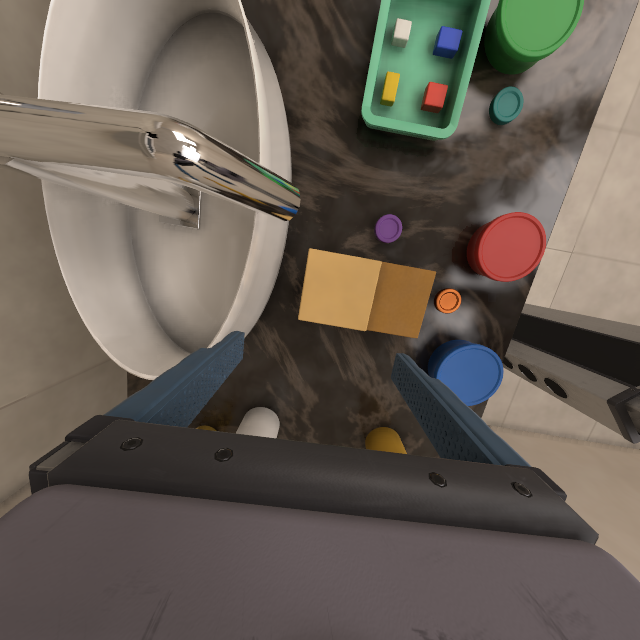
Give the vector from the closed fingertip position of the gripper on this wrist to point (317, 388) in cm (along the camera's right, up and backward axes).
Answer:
(-0.4, -9.3, -22.6)

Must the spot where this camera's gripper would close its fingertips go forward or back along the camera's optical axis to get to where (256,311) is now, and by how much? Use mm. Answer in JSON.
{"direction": "forward", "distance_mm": 159}

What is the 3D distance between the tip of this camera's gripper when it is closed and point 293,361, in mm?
223

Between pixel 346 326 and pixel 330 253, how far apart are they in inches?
4.08

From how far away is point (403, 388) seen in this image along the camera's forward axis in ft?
0.593

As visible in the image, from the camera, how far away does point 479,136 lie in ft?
1.113

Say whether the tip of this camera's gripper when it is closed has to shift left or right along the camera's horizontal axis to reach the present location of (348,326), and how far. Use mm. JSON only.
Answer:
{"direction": "right", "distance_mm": 41}

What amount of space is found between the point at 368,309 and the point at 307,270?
3.97 inches

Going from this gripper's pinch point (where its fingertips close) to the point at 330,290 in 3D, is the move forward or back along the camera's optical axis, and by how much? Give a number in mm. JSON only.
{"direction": "forward", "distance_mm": 126}

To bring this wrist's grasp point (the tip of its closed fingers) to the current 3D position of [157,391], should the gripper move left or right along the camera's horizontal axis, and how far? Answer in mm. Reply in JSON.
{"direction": "left", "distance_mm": 70}

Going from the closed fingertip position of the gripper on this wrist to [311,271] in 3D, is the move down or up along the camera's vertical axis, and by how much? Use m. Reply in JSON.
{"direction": "up", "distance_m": 0.096}

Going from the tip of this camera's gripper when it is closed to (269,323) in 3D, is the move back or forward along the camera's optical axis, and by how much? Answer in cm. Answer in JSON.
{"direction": "forward", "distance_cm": 19.9}

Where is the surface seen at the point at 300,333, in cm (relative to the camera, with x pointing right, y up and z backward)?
(-3.3, -2.3, -40.8)

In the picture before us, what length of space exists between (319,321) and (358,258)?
0.102 meters

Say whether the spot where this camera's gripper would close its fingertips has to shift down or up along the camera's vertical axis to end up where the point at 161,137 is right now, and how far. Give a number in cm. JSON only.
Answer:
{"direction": "up", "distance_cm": 12.3}

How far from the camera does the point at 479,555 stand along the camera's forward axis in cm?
4.8

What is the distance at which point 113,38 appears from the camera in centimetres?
25.5

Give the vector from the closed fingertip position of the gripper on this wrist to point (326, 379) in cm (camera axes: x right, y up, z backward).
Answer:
(1.2, -7.6, -22.2)

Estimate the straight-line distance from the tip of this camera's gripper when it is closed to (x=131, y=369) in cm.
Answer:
23.8

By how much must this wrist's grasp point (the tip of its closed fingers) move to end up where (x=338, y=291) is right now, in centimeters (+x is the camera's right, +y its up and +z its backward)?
(2.6, 7.0, -12.6)
